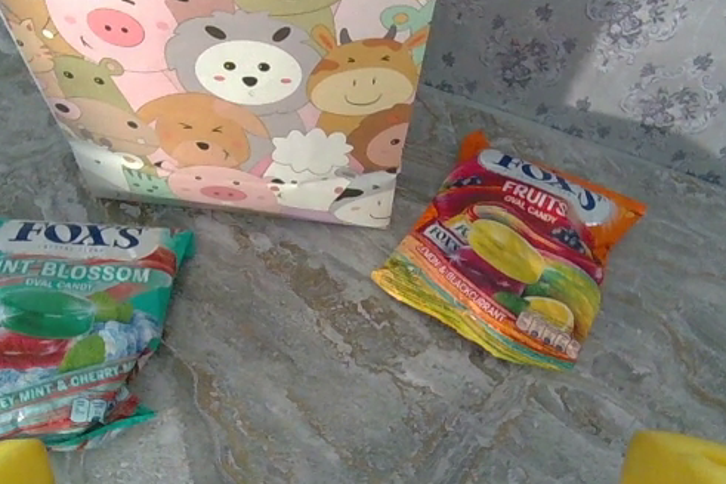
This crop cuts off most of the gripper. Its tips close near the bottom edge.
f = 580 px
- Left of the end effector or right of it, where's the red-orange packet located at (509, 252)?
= right
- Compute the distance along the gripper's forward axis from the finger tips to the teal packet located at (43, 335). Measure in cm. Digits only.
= 18.7
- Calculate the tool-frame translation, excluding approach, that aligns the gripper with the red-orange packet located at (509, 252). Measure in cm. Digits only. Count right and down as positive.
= 11.0, 8.6
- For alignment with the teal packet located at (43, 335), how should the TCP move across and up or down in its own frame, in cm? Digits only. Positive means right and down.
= -15.4, 10.2
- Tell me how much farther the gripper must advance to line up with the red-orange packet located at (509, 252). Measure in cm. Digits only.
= 25.4
